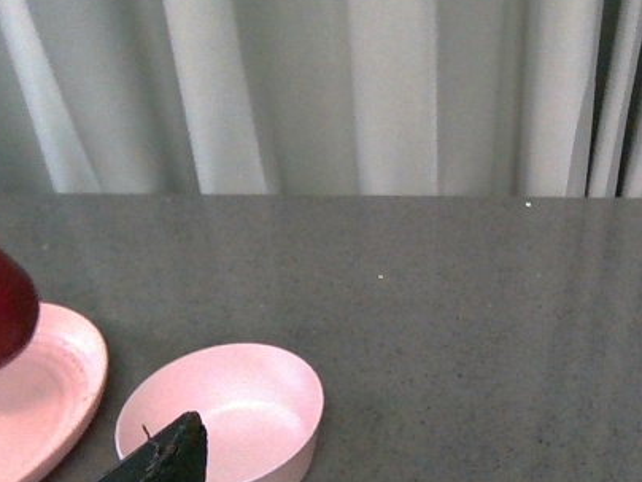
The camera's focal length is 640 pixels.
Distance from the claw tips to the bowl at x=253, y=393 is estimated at 0.35 m.
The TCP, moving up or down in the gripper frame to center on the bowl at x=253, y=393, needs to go 0.21 m down.
